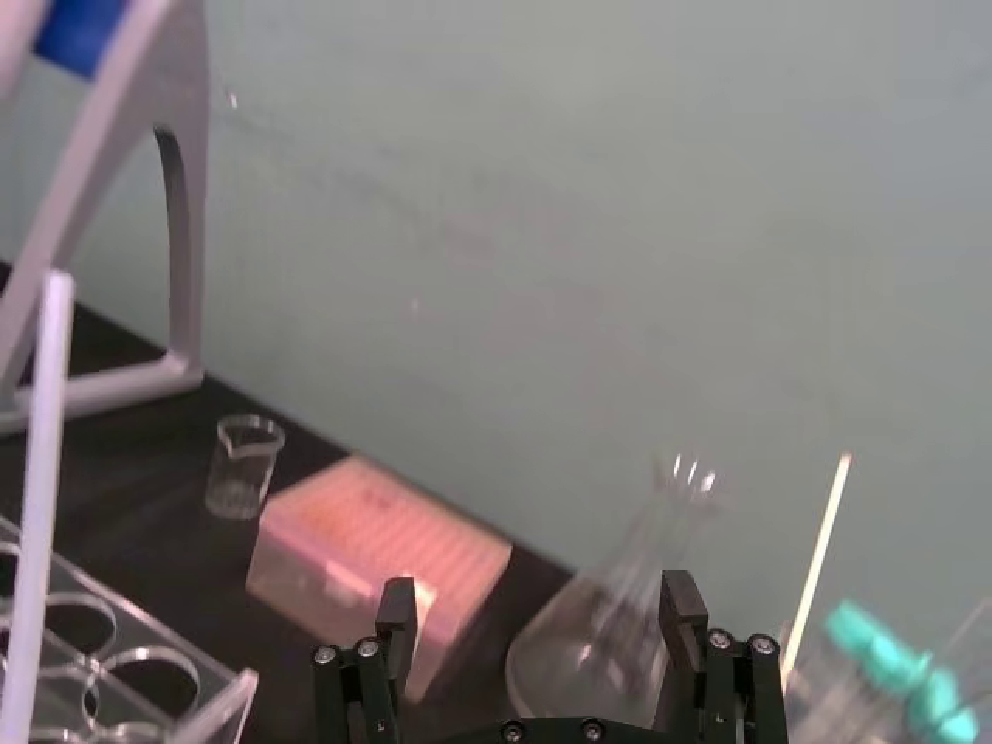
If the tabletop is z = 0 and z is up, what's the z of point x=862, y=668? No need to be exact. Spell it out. One hundred five millimetres.
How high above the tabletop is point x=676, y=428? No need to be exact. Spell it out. Fifty-one millimetres.
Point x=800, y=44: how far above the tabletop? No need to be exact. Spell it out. Four hundred thirty-five millimetres.
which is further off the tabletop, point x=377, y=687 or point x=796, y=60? Point x=796, y=60.
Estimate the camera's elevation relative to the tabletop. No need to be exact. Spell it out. Two hundred fifty-eight millimetres.
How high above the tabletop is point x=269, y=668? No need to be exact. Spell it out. Zero millimetres.
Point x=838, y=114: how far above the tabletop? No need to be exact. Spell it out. Three hundred ninety-one millimetres.
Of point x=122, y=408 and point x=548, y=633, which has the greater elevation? Point x=548, y=633.
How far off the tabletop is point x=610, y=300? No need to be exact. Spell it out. One hundred forty-nine millimetres.
